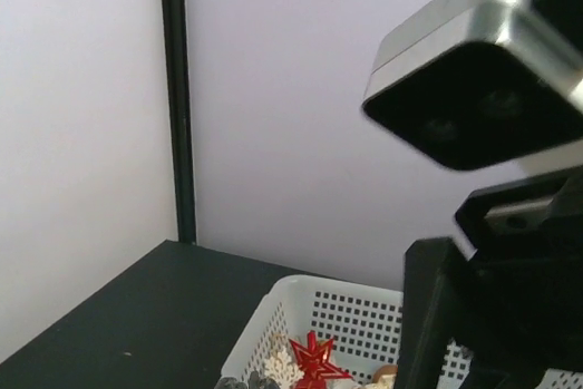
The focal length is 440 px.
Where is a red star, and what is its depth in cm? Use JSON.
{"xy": [314, 358], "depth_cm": 54.4}
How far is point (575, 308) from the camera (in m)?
0.14
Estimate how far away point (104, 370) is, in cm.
56.8
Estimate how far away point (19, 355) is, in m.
0.59
